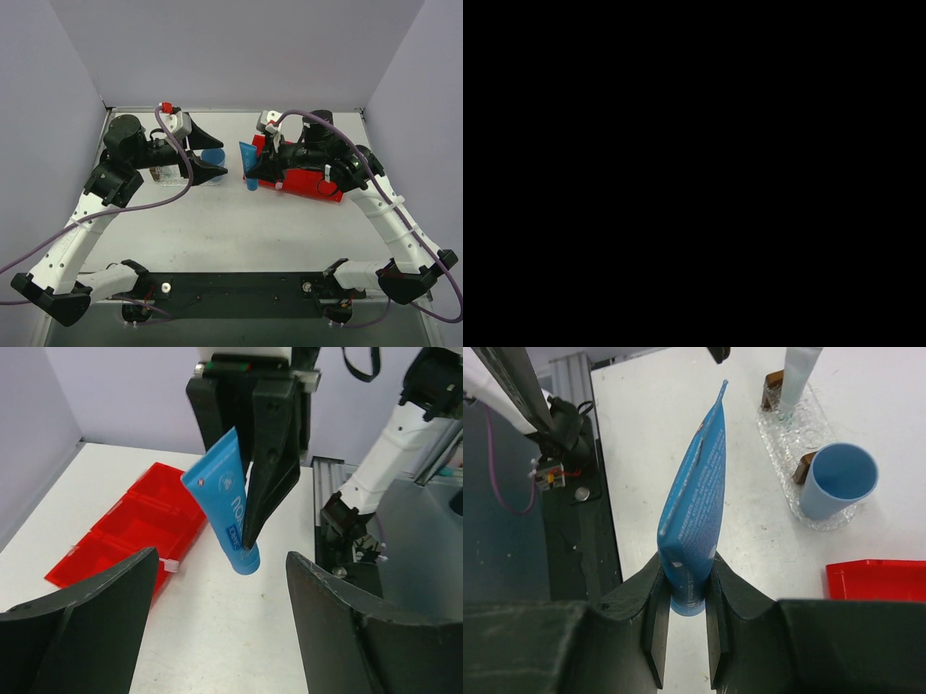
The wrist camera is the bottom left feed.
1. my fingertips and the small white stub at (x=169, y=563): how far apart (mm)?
423 mm
